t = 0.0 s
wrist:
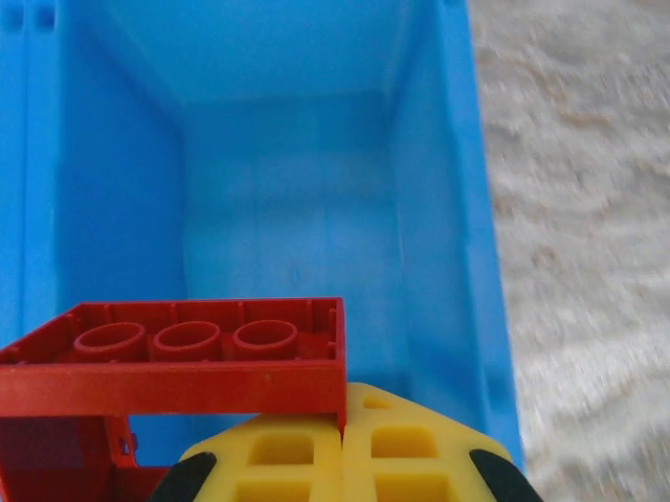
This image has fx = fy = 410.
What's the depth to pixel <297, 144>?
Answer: 0.247 m
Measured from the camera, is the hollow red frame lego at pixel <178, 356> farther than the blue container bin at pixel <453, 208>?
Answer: no
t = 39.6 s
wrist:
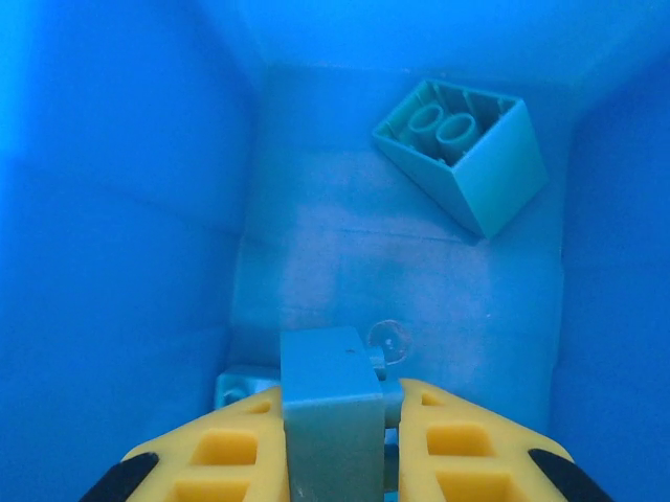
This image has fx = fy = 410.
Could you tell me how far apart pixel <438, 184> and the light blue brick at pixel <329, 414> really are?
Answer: 0.095 m
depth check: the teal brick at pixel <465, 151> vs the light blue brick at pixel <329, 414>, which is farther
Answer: the teal brick
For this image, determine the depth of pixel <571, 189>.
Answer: 0.154 m
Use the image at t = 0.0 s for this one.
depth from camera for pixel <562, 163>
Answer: 0.249 m
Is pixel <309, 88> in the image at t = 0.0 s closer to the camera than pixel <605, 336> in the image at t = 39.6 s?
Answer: no
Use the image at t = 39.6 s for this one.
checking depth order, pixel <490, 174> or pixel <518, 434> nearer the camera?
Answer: pixel <518, 434>
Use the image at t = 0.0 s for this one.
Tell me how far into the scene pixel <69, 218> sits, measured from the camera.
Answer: 0.139 m
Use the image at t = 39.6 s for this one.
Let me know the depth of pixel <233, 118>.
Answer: 0.142 m
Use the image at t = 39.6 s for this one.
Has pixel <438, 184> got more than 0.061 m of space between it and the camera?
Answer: yes
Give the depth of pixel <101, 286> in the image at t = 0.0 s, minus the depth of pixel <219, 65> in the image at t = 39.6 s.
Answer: 0.027 m
